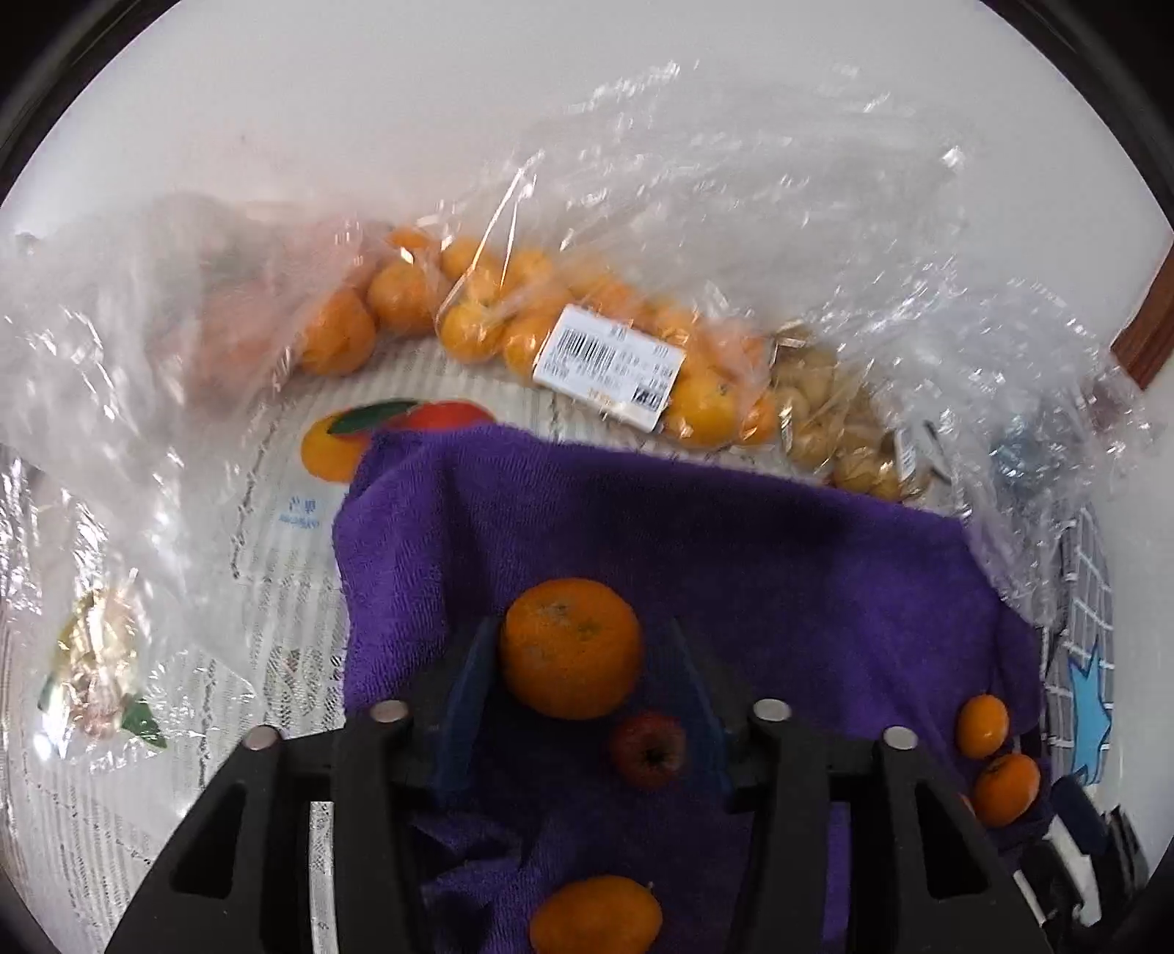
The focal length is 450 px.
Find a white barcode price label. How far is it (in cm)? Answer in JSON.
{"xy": [593, 359], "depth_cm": 18.6}
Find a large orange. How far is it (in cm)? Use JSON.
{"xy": [572, 647], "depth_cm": 11.4}
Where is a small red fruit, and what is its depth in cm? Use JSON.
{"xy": [646, 746], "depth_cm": 11.4}
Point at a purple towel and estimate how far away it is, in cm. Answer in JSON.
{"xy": [858, 610], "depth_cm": 17.7}
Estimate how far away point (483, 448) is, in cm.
13.6
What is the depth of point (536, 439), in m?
0.142
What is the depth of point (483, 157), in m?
0.171
